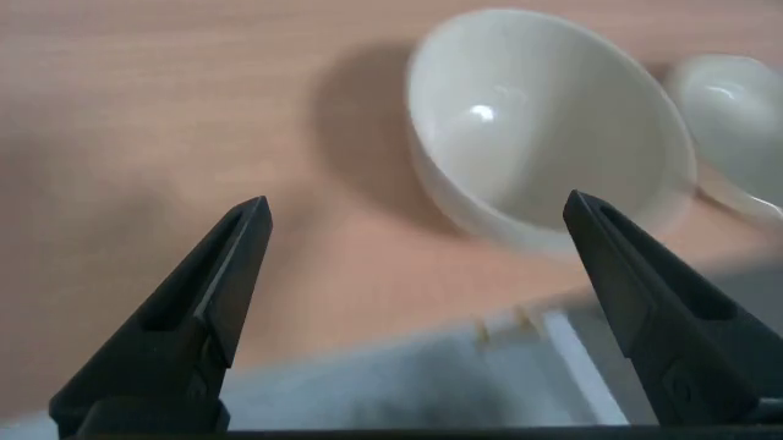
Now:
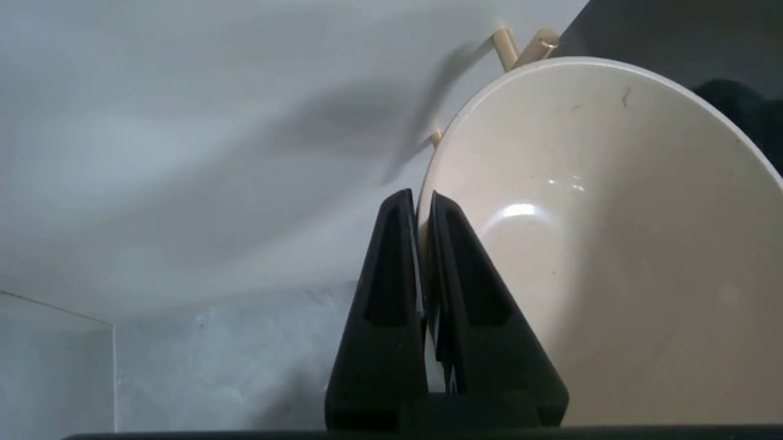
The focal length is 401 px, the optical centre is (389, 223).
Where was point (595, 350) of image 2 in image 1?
out of view
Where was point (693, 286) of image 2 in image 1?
out of view
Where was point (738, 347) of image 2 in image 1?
out of view
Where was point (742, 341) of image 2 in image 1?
out of view
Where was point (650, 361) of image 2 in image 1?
out of view
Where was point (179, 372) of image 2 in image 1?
out of view
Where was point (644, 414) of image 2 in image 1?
out of view
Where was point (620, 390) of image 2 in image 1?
out of view
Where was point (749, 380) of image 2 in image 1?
out of view
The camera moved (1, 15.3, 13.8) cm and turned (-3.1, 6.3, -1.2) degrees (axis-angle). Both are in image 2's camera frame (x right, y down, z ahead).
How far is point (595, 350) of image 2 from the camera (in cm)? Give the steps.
In image 1: out of view, so can't triangulate
Depth by eye: about 16.3 cm
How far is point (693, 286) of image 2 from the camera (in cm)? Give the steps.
In image 1: out of view, so can't triangulate
Depth by eye: about 15.8 cm
